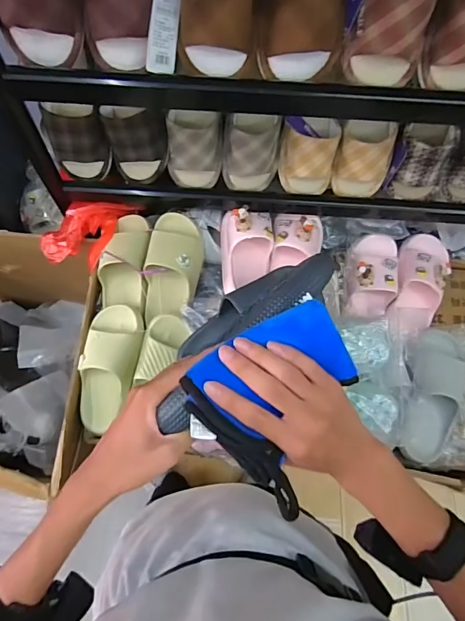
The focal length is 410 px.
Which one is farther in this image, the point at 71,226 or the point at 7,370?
the point at 7,370

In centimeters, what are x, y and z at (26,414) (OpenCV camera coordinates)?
(-53.5, 26.7, 104.5)

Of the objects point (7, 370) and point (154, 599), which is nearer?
point (154, 599)

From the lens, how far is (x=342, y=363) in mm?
393

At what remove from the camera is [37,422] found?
104.2 cm

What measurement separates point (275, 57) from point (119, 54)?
0.201m

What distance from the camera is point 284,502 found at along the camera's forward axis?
352mm

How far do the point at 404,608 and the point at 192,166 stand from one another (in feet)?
2.607

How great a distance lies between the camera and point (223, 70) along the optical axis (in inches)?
20.67

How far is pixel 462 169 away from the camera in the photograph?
0.761 metres

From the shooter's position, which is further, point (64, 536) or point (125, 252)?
point (125, 252)

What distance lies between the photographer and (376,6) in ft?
1.543

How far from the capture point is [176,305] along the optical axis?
2.532ft

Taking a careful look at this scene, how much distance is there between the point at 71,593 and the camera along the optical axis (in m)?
0.398

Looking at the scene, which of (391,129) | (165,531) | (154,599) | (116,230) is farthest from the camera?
(116,230)

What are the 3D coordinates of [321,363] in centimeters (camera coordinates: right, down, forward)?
(7.8, 4.6, 38.2)

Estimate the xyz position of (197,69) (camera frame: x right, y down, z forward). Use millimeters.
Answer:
(-46, -320, 524)

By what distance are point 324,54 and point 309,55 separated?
1.9 cm

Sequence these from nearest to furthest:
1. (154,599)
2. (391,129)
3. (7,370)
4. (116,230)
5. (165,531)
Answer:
1. (154,599)
2. (165,531)
3. (391,129)
4. (116,230)
5. (7,370)

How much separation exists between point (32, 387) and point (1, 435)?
163mm

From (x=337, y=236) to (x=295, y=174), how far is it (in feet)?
0.588

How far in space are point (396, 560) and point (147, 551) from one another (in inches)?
10.35

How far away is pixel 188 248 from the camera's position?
2.523ft
